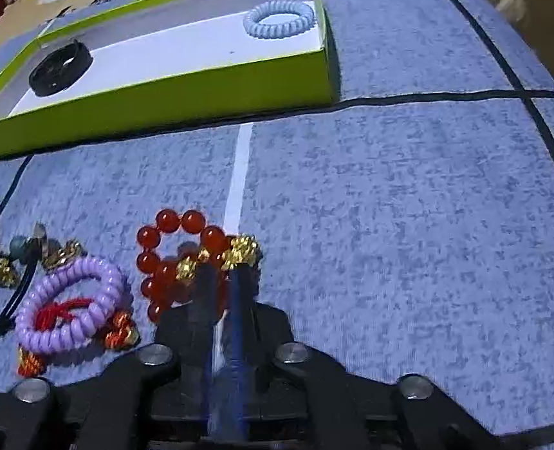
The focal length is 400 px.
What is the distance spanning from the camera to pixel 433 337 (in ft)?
0.41

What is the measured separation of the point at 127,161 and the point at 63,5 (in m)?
0.78

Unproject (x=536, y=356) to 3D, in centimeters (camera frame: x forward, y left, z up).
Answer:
(10.9, -9.0, -4.7)

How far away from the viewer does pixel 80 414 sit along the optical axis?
0.06 m

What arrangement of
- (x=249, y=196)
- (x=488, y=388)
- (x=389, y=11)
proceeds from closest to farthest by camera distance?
(x=488, y=388) < (x=249, y=196) < (x=389, y=11)

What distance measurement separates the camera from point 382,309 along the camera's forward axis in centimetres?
13.3

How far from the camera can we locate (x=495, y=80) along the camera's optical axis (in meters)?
0.19

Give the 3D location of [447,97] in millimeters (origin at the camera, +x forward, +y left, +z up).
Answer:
(189, -93, 64)

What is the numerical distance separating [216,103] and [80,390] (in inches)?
6.56

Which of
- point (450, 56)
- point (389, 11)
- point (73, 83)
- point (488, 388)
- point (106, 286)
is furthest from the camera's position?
point (73, 83)

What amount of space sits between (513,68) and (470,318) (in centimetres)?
15.8

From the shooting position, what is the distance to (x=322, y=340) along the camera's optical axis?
0.13 m

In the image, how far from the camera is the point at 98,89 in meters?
0.27

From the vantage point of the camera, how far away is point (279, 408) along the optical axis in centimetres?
7.3

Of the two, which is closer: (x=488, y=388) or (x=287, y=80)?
(x=488, y=388)

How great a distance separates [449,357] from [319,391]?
0.07 m

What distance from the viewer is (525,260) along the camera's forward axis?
5.15 inches

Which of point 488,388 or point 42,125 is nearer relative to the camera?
point 488,388

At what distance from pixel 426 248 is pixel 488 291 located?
0.099 ft

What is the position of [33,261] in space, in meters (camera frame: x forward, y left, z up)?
(0.163, 0.114, -0.021)

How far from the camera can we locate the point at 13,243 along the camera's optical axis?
174 millimetres

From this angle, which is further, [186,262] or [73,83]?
[73,83]

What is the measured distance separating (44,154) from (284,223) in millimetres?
176
